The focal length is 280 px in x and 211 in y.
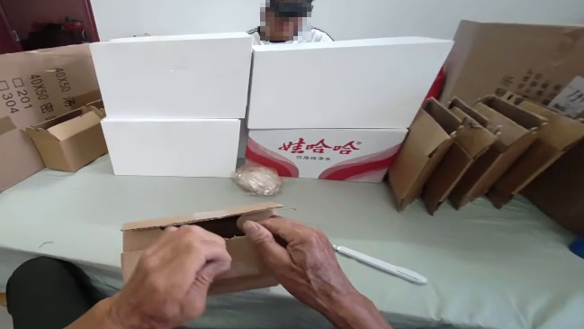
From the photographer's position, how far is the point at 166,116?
62.8 centimetres

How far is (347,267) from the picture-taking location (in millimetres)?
586

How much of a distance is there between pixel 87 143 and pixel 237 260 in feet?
2.23

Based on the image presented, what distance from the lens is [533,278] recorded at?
2.196 ft

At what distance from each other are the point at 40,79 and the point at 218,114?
0.53 m

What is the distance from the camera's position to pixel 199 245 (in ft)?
0.73

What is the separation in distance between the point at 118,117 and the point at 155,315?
23.21 inches

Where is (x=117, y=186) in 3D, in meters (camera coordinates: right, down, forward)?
(-0.446, 0.080, 0.655)

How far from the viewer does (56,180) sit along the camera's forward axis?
62.6 centimetres

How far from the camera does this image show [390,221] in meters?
0.74

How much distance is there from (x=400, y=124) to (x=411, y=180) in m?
0.17

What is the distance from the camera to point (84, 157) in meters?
0.70

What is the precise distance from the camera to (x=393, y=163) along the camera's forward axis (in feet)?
2.67

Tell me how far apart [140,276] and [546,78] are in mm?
960

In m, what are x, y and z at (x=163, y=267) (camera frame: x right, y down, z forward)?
(-0.097, 0.110, 0.208)

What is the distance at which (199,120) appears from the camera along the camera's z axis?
653 mm

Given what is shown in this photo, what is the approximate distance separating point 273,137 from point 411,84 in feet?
0.96

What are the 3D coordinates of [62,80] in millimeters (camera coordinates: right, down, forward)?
(-657, -342, 665)
